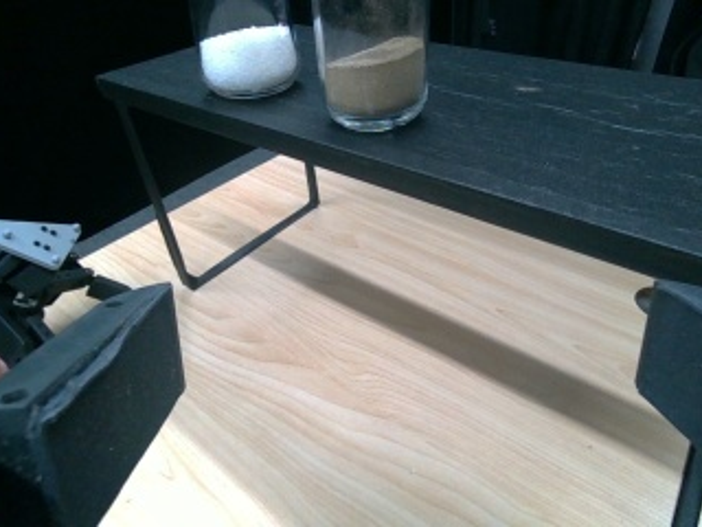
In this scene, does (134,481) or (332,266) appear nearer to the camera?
(134,481)

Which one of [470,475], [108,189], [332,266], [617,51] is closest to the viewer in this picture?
[470,475]

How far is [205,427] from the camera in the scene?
0.37 meters

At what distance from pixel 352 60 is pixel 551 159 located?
0.11m

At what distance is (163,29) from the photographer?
1475 mm

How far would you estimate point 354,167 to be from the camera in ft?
0.83

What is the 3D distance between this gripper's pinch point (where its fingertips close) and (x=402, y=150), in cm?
14.8

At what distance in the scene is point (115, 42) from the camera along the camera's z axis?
1.38m

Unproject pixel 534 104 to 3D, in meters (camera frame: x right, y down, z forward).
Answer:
(0.109, -0.095, 0.282)

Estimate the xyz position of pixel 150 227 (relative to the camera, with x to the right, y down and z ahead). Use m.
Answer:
(-0.251, -0.045, 0.602)

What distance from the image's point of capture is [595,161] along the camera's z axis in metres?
0.22

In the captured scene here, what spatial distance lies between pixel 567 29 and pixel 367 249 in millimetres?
1942

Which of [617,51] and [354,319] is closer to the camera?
[354,319]

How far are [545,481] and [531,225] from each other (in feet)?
0.66

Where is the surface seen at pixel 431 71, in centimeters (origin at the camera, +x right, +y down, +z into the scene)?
(5.7, -13.8, 34.0)

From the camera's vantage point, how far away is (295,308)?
465 mm

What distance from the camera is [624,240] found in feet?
0.59

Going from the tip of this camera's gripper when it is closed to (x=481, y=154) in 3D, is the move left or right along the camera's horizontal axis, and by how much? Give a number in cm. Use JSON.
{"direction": "right", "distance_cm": 5.3}

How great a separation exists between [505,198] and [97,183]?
1.51 m

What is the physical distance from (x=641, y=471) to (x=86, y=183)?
1.53 meters

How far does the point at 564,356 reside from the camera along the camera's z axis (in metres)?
0.39

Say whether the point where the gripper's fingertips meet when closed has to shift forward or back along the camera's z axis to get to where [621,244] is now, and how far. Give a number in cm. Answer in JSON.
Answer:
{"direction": "forward", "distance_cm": 7.0}

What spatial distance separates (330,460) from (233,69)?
0.887ft

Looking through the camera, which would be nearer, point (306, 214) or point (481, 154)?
point (481, 154)

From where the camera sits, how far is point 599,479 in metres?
0.31

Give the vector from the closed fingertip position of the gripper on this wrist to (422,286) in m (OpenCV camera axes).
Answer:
(0.059, 0.016, 0.365)

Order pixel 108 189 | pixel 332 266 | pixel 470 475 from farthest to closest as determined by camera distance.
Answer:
pixel 108 189
pixel 332 266
pixel 470 475
